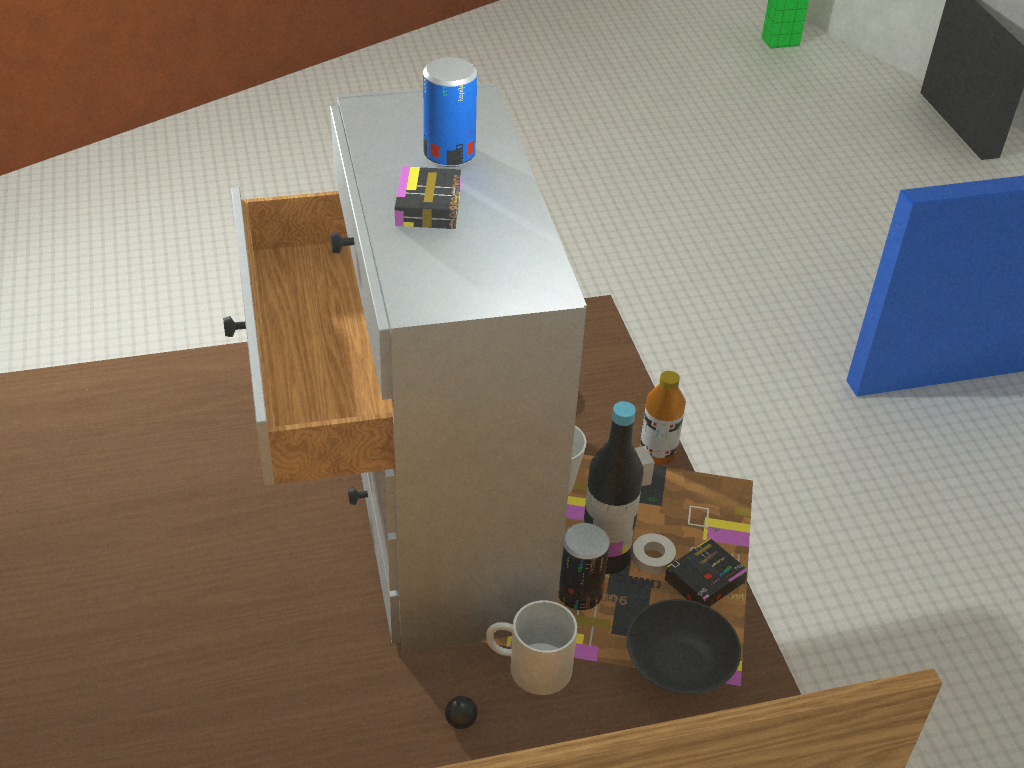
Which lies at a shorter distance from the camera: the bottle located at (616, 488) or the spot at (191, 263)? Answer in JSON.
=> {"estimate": "bottle located at (616, 488)"}
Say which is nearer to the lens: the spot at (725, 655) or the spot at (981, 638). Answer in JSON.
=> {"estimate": "spot at (725, 655)"}
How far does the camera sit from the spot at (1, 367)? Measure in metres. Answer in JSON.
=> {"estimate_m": 3.13}
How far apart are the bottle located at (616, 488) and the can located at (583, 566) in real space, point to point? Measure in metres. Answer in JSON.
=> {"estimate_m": 0.12}
